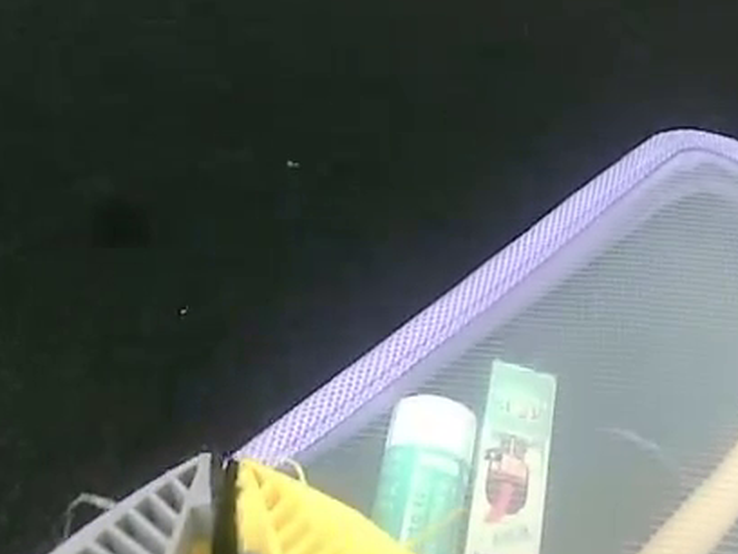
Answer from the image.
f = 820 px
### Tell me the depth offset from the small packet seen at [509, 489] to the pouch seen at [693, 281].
The distance from the camera to the pouch seen at [693, 281] minus the distance to the small packet seen at [509, 489] comes out to 4.8 cm.

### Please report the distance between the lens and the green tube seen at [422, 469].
The green tube seen at [422, 469] has a depth from the camera of 18.8 cm.

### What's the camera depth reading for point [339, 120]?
The camera sees point [339, 120] at a depth of 25.6 cm.

